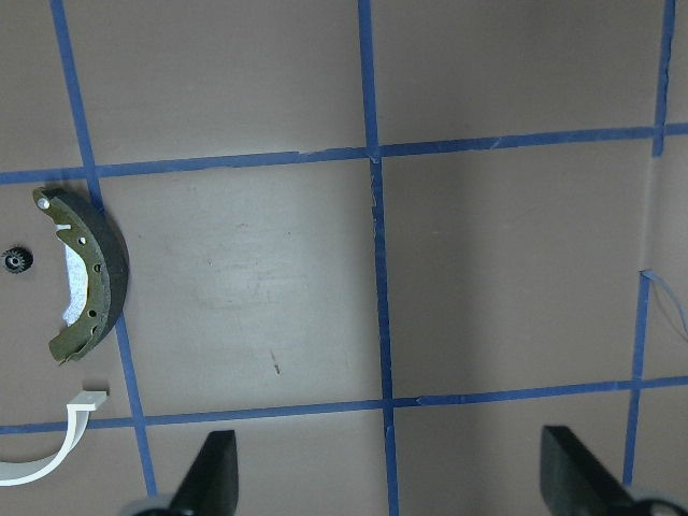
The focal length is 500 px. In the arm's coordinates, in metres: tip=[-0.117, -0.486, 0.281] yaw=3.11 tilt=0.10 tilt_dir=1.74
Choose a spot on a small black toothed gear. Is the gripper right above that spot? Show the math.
Small black toothed gear: at (17, 258)
Spot straight below the gripper: (355, 256)
Offset right in the picture ≈ -0.292 m
Offset up in the picture ≈ 0.008 m
Picture right, in the arm's axes = (cos(yaw), sin(yaw)) = (cos(3.11), sin(3.11)) = (-1.000, 0.032)
Picture up, in the arm's axes = (-sin(yaw), cos(yaw)) = (-0.032, -1.000)
Move = offset right * picture right + offset up * picture up = -0.292 * (-1.000, 0.032) + 0.008 * (-0.032, -1.000) = (0.292, -0.017) m
Target = tip + move = (-0.117, -0.486) + (0.292, -0.017) = (0.175, -0.503) m
Distance to move = sqrt(0.292^2 + (-0.017)^2) = 0.292 m
Lined up (within 0.02 m)? 0.292 >= 0.02, so no
